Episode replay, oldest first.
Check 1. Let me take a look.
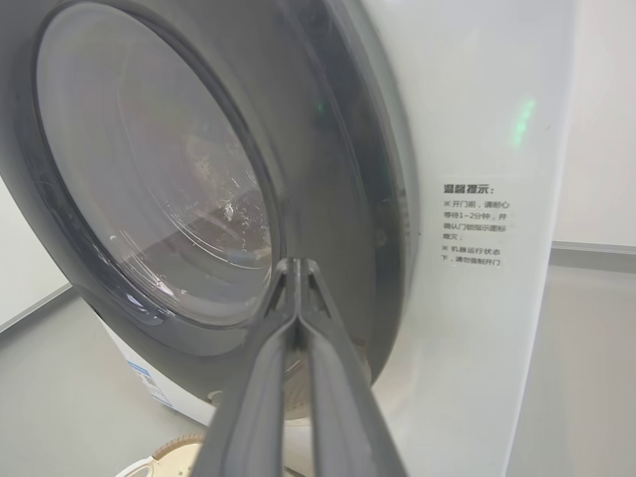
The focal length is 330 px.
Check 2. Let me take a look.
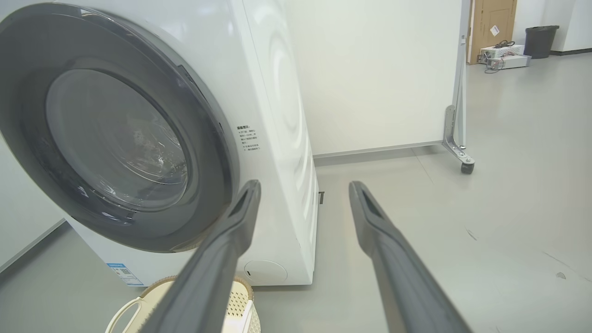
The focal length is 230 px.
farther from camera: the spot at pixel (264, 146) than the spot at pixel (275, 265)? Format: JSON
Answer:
{"value": false}
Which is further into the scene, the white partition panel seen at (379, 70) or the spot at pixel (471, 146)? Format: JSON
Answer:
{"value": "spot at pixel (471, 146)"}
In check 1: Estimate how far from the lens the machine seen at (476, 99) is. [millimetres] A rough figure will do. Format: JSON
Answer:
{"value_mm": 134}
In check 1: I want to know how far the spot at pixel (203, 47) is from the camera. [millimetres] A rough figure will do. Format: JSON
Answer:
{"value_mm": 140}
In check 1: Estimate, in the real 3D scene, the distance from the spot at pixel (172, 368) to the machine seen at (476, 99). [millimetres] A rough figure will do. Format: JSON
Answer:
{"value_mm": 344}
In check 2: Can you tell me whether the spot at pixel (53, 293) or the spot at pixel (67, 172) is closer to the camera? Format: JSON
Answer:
{"value": "spot at pixel (67, 172)"}
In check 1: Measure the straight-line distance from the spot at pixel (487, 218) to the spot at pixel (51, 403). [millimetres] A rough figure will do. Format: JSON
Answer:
{"value_mm": 869}
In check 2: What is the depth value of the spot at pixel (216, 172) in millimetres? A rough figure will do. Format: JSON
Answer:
{"value_mm": 367}
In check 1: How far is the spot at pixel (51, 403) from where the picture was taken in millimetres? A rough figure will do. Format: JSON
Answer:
{"value_mm": 621}
